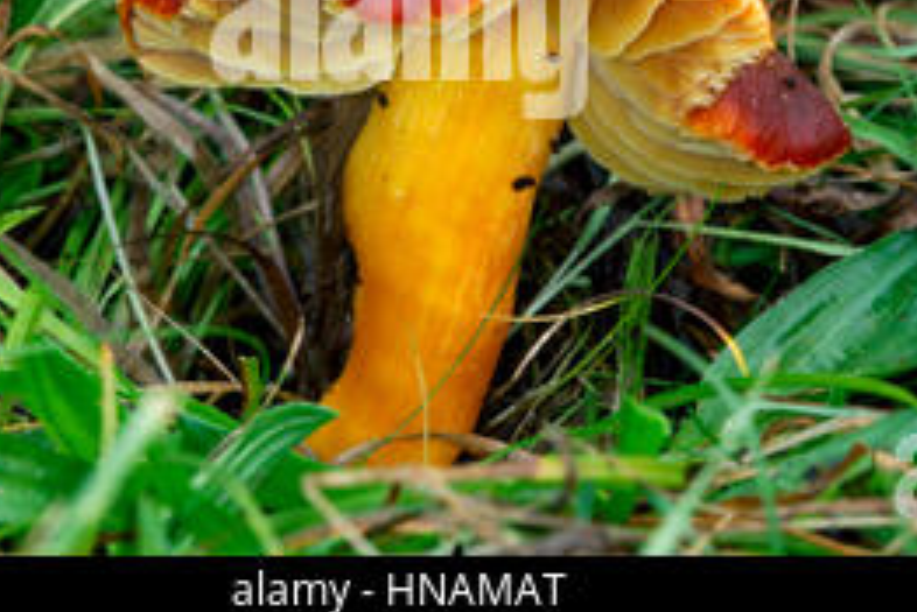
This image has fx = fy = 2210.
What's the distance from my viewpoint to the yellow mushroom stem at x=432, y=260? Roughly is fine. 21 cm.
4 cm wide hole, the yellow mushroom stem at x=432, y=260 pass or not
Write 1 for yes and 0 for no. 1
